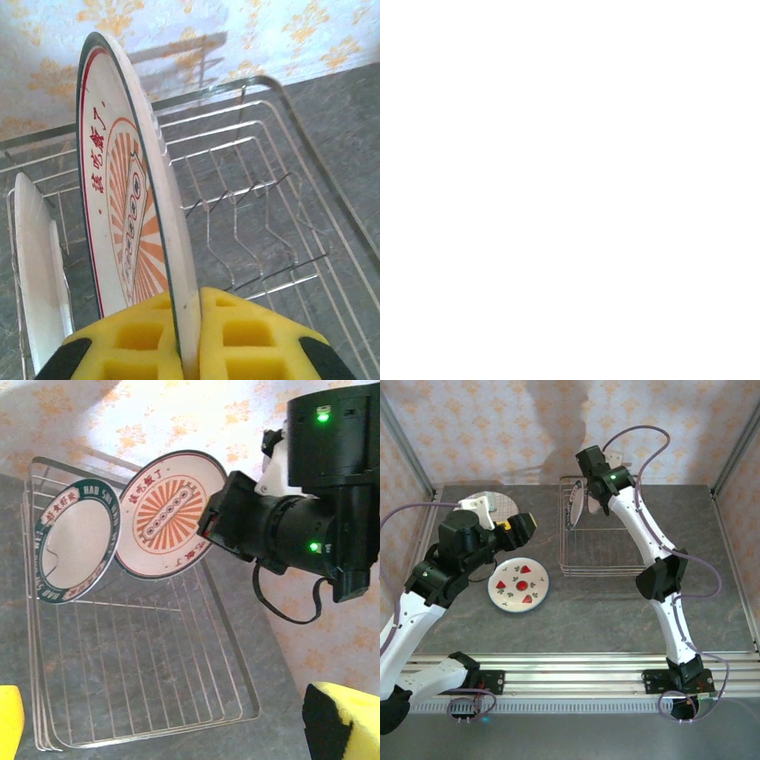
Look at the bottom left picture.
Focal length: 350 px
Query: What's the distance from my viewpoint to point (271, 481)? [m] Return JSON.
Result: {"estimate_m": 0.326}
Query: quick q: point (218, 426) farther from cam than the green-rimmed plate located at (79, 541)? Return JSON.
Result: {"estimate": true}
Query: Let me know whether the orange-sunburst plate located at (170, 513) is farther from the camera than 0.23 m. Return JSON.
Result: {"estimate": true}
Query: Distance between the green-rimmed plate located at (79, 541) and the orange-sunburst plate located at (170, 513) please
[m] Return JSON.
Result: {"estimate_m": 0.127}
